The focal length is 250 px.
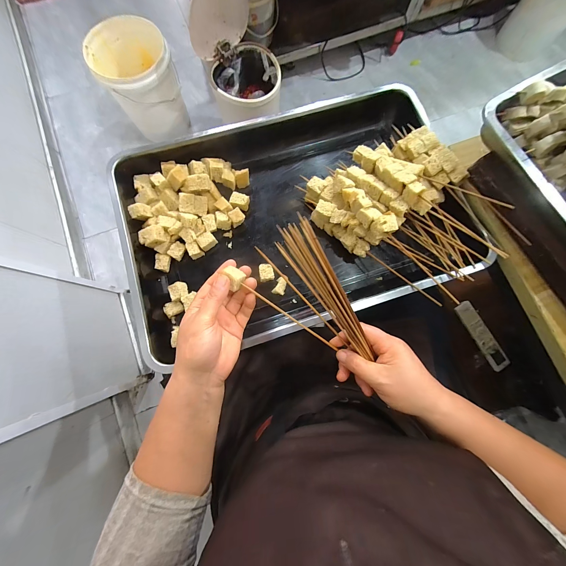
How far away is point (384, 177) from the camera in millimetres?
413

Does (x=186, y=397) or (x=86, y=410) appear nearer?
(x=186, y=397)

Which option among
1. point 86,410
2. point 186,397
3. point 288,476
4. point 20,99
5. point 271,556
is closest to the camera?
point 271,556

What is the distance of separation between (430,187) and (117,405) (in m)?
1.173

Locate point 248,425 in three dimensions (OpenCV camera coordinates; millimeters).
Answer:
(-63, 257, 443)

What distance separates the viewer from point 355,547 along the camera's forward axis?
169mm

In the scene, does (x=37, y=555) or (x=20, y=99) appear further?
(x=20, y=99)

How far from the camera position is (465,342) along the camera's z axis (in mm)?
676

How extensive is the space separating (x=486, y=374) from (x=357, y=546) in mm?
703

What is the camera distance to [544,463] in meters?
0.261

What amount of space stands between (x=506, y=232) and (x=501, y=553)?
0.426 metres

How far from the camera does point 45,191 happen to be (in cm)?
99.9

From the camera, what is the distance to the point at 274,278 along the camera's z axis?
44.2 centimetres

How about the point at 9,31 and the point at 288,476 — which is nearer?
the point at 288,476

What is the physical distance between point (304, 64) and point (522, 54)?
46.31 inches

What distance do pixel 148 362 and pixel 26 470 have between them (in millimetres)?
566

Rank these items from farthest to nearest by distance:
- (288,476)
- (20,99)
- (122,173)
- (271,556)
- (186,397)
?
1. (20,99)
2. (122,173)
3. (186,397)
4. (288,476)
5. (271,556)

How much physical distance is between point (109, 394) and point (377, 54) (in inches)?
77.58

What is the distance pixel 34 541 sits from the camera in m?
0.548

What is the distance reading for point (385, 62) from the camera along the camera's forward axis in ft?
4.308

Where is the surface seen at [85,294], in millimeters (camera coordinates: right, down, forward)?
(-621, 38, 774)

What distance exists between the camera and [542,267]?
39.4 centimetres

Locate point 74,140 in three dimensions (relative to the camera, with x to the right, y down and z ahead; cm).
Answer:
(-100.0, -68.3, 118.0)
